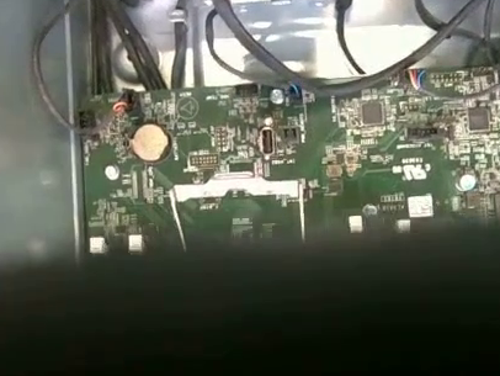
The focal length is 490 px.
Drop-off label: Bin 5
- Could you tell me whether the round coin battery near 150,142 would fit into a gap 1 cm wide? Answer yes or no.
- No
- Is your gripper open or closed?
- I can't tell, because no separate fingers or jaws can be made out in the photo.
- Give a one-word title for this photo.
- Electronics
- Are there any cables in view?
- Yes, dark cables along the top.
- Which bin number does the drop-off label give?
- The drop-off label gives bin 5.
